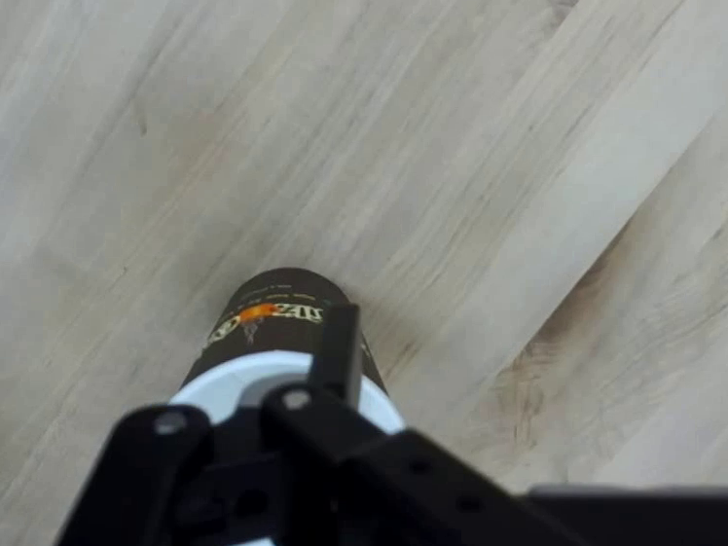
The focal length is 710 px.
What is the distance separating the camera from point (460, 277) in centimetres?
33.5

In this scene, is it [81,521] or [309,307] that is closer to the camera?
[81,521]

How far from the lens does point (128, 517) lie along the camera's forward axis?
91 millimetres

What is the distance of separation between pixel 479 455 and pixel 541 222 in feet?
0.43

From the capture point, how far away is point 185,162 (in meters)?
0.31

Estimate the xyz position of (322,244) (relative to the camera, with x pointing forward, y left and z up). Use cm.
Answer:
(32.4, 1.8, 1.3)

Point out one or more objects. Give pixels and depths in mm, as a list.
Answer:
- cup (271, 314): 265 mm

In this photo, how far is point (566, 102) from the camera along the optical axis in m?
0.31

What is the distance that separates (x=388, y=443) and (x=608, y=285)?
0.27 meters

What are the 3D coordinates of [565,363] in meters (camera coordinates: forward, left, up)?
(0.357, -0.103, -0.046)

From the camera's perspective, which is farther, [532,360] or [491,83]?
[532,360]

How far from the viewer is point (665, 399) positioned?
1.213 feet

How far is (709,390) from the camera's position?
1.214 ft

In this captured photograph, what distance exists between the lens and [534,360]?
1.163 ft

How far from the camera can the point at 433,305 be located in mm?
339

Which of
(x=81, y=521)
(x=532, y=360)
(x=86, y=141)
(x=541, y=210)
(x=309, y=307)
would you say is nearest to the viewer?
(x=81, y=521)

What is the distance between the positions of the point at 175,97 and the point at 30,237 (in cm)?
8.7

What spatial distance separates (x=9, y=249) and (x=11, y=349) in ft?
0.16
